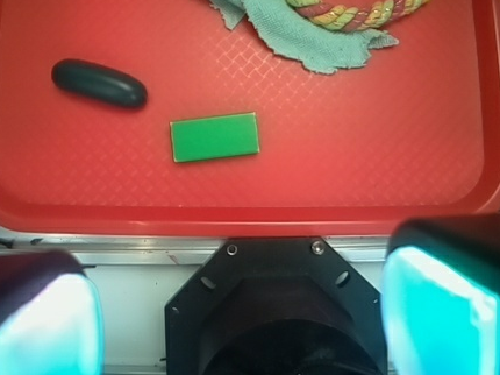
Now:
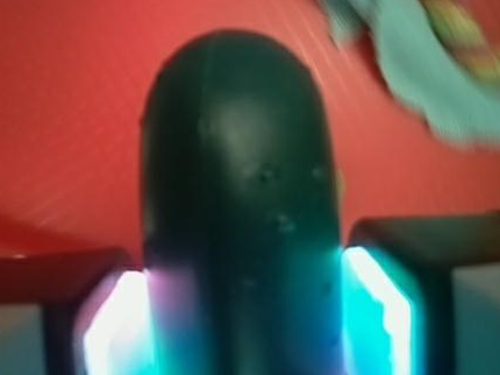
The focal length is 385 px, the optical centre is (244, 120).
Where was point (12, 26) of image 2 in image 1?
[15, 72]
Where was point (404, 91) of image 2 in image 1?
[280, 46]
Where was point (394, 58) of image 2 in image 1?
[266, 26]
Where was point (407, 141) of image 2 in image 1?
[293, 78]
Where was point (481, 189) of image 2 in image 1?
[354, 97]
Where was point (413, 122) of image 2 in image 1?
[294, 65]
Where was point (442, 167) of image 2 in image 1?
[322, 89]
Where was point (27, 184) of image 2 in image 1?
[47, 175]
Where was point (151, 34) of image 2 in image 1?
[109, 53]
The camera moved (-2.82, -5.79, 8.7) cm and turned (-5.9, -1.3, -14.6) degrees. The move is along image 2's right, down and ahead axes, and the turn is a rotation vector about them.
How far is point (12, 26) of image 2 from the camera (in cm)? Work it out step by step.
Match in image 1: (15, 72)
Lens distortion: too large to triangulate
Depth: about 19.3 cm
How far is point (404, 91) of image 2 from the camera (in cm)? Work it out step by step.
Match in image 1: (280, 46)
Lens distortion: small
Corrected for the turn = (280, 46) rotated by (5.9, 1.3, 14.6) degrees = (313, 17)
Shift in x = 313 - 404 = -91 px
Pixels from centre = 313 - 244 = 69 px
Depth = (focal length * move right - pixels from centre * move ahead) / shift = (385 * (-2.82) - 69 * 8.7) / (-91) = (-1085.7 - 600.3) / (-91) = -1686 / (-91) = 18.5 cm
